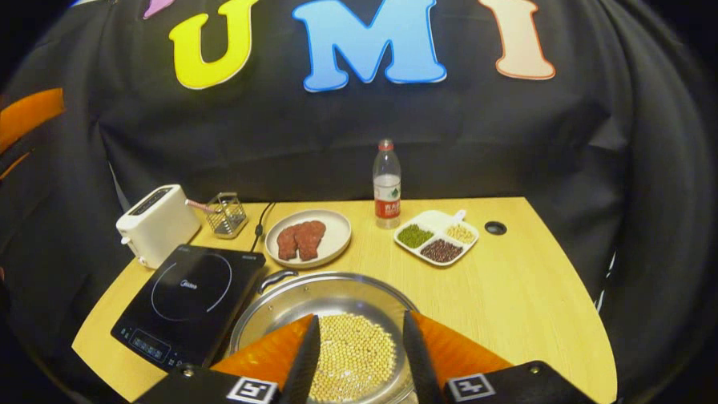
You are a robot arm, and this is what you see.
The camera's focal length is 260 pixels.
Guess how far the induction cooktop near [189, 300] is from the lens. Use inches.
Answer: 13.8 in
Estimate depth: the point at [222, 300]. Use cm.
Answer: 35.7 cm
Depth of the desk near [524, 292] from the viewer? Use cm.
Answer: 37.4 cm
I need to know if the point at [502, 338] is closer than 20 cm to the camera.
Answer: no
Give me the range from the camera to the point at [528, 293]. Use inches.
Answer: 14.5 in
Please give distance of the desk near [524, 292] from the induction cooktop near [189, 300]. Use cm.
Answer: 60.5 cm
